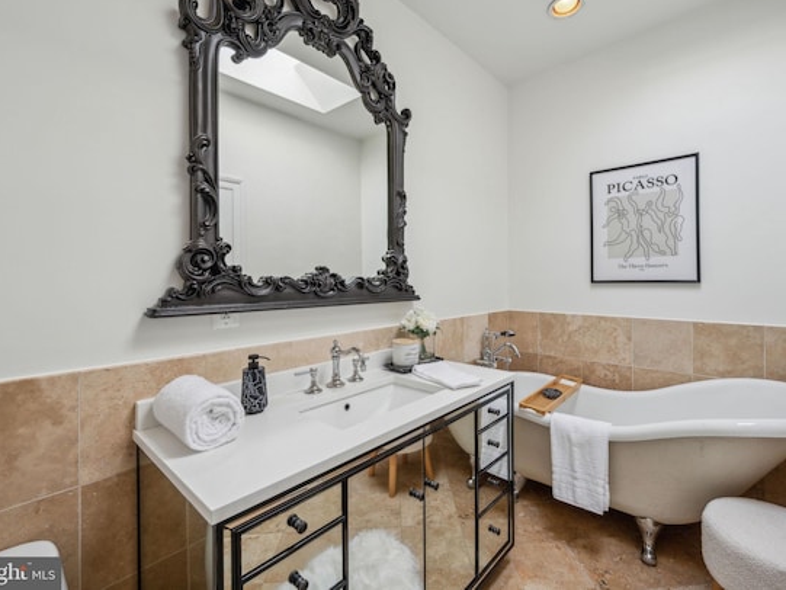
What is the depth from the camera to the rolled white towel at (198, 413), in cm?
97.5
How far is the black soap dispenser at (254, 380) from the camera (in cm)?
122.1
